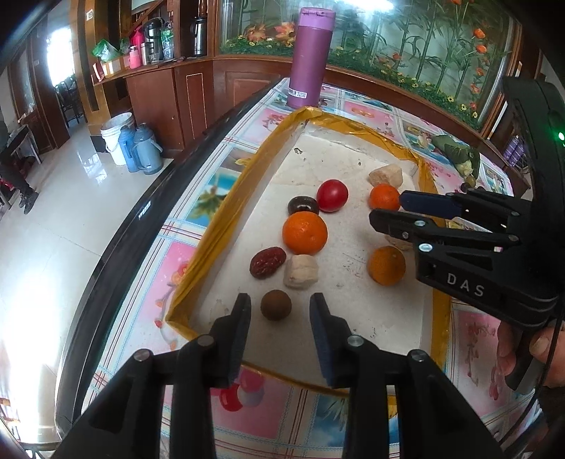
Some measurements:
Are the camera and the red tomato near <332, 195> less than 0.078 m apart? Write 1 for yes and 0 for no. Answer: 0
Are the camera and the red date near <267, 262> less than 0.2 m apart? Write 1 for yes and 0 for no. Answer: 1
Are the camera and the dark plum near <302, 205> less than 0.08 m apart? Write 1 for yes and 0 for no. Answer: 0
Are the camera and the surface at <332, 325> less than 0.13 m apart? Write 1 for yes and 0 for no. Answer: 1
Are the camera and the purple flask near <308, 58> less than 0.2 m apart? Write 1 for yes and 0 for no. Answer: 0
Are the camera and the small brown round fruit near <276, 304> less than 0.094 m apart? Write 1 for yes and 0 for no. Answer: 0
